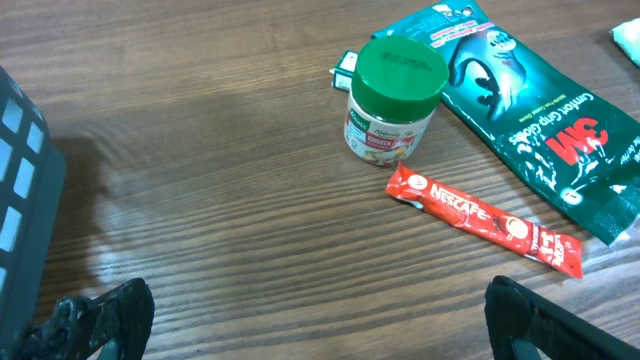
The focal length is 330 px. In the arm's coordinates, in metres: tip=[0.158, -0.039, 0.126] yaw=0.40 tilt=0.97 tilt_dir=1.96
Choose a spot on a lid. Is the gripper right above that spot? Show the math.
Lid: at (401, 75)
Going straight down, the gripper lands at: (315, 332)
Gap right in the picture ~ 0.055 m
Gap up in the picture ~ 0.157 m
Picture right, in the arm's axes = (cos(yaw), sin(yaw)) = (cos(0.40), sin(0.40)) = (0.921, 0.389)
Picture up, in the arm's axes = (-sin(yaw), cos(yaw)) = (-0.389, 0.921)
Move = gap right * picture right + gap up * picture up = 0.055 * (0.921, 0.389) + 0.157 * (-0.389, 0.921) = (-0.010, 0.166) m
New position = tip + move = (0.158, -0.039) + (-0.010, 0.166) = (0.148, 0.127) m
Length of the move = sqrt((-0.010)**2 + 0.166**2) = 0.166 m
Lined up (within 0.02 m)? 0.166 >= 0.02, so no
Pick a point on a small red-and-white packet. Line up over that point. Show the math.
Small red-and-white packet: at (552, 248)
Going straight down, the gripper lands at: (315, 332)
Gap right in the picture ~ 0.177 m
Gap up in the picture ~ 0.060 m
Picture right, in the arm's axes = (cos(yaw), sin(yaw)) = (cos(0.40), sin(0.40)) = (0.921, 0.389)
Picture up, in the arm's axes = (-sin(yaw), cos(yaw)) = (-0.389, 0.921)
Move = gap right * picture right + gap up * picture up = 0.177 * (0.921, 0.389) + 0.060 * (-0.389, 0.921) = (0.140, 0.124) m
New position = tip + move = (0.158, -0.039) + (0.140, 0.124) = (0.298, 0.085) m
Length of the move = sqrt(0.140**2 + 0.124**2) = 0.187 m
Lined up already (within 0.02 m)? 0.187 >= 0.02, so no
